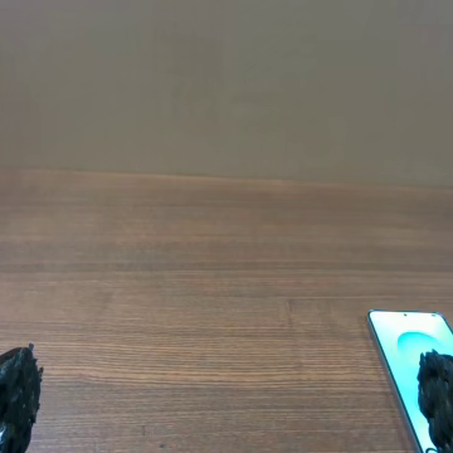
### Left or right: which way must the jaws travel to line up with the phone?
Right, I think.

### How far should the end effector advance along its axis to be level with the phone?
Roughly 19.4 cm ahead of the tips.

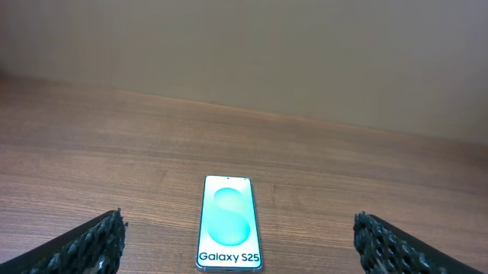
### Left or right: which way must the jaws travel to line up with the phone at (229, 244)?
Left, I think.

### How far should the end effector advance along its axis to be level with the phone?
Roughly 12.3 cm ahead of the tips.

